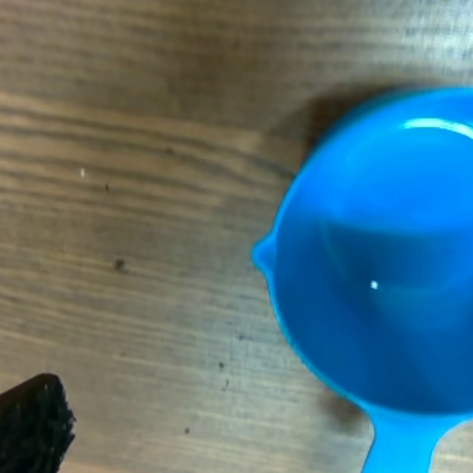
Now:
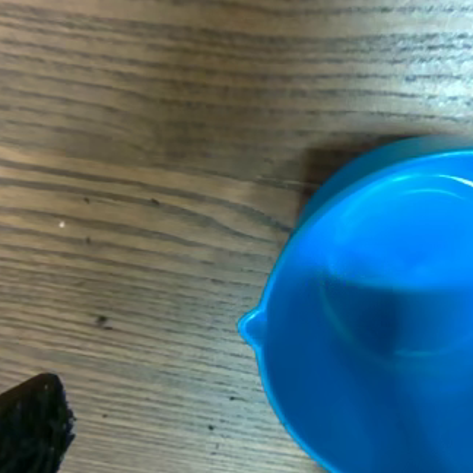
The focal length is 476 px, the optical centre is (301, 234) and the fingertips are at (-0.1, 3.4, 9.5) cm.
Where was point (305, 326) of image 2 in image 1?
[309, 263]
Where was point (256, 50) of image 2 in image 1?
[265, 4]
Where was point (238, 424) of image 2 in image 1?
[247, 362]
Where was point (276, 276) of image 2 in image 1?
[284, 210]
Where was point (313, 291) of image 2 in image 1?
[316, 228]
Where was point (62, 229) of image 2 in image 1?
[82, 178]
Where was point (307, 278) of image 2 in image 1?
[311, 216]
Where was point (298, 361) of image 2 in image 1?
[304, 292]
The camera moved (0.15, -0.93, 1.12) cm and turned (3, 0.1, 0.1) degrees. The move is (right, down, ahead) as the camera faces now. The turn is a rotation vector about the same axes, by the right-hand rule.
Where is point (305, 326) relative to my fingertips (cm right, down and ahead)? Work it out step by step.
Same point in image 1: (309, 263)
Lens distortion: small
Corrected for the turn = (309, 263) rotated by (-3, -0.1, -0.1) degrees = (308, 288)
Shift in y = 288 - 326 = -38 px
Pixels from centre = 288 - 234 = 54 px
Depth = (focal length × move down - pixels from centre × move ahead) / shift = (476 × (-0.93) - 54 × 1.12) / (-38) = (-442.68 - 60.48) / (-38) = -503.16 / (-38) = 13.2 cm
Right of the camera = (x - centre x) × depth / focal length = (305 - 301) × 13.2 / 476 = 0.1 cm
Down from the camera = (y - centre y) × depth / focal length = (326 - 234) × 13.2 / 476 = 2.6 cm
Offset = (right, down, depth) - fingertips = (0.1, 2.6, 13.2) - (-0.1, 3.4, 9.5) = (0.2, -0.8, 3.7) cm
Is that point where the fingertips would close? no
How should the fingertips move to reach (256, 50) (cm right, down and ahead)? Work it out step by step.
Same point in image 1: (265, 4)
Lens distortion: small
Corrected for the turn = (265, 4) rotated by (-3, -0.1, -0.1) degrees = (265, 34)
Shift in y = 34 - 50 = -16 px
Pixels from centre = 34 - 234 = -200 px
Depth = (focal length × move down - pixels from centre × move ahead) / shift = (476 × (-0.93) - (-200) × 1.12) / (-16) = (-442.68 - (-224)) / (-16) = -218.68 / (-16) = 13.7 cm
Right of the camera = (x - centre x) × depth / focal length = (256 - 301) × 13.7 / 476 = -1.3 cm
Down from the camera = (y - centre y) × depth / focal length = (50 - 234) × 13.7 / 476 = -5.3 cm
Offset = (right, down, depth) - fingertips = (-1.3, -5.3, 13.7) - (-0.1, 3.4, 9.5) = (-1.2, -8.7, 4.2) cm
Is that point where the fingertips would close? no
